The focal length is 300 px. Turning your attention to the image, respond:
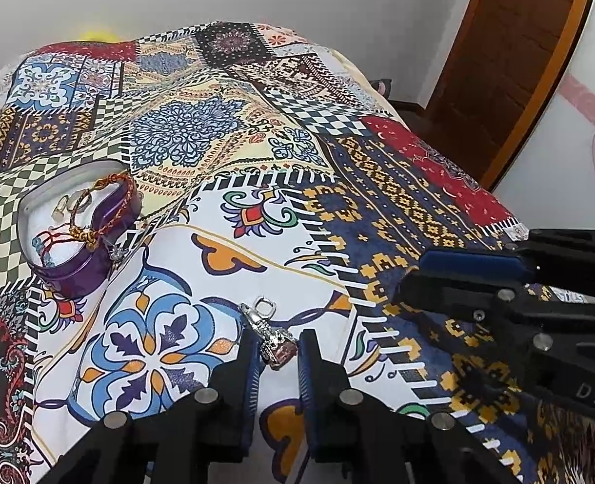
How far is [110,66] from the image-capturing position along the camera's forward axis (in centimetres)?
43.0

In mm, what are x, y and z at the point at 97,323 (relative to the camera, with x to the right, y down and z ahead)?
(-103, 40, 125)

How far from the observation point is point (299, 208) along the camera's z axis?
189 millimetres

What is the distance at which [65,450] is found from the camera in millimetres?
74

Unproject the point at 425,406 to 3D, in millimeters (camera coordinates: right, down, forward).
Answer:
(52, 64, 99)

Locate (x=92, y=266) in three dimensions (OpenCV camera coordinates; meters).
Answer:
(-0.126, 0.013, 0.153)

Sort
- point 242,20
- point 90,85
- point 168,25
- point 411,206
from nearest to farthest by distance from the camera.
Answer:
point 411,206
point 90,85
point 168,25
point 242,20

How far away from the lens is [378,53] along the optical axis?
152.5 cm

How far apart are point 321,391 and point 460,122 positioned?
2.06 m

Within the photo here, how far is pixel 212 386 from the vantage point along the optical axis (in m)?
0.08

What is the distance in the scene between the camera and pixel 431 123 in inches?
74.59

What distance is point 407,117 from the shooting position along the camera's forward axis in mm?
1929

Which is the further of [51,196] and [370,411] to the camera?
[51,196]

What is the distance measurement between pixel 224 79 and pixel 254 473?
410 mm

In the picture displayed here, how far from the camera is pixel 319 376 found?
89 mm

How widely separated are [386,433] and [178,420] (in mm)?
53

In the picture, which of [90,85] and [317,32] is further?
[317,32]

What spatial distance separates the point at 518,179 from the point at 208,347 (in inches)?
50.38

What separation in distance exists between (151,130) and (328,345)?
0.854ft

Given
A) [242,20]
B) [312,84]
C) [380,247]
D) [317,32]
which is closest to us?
[380,247]

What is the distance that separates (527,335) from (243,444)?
9.0cm

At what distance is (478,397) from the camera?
0.10 m

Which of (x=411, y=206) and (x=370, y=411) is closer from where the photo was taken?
(x=370, y=411)
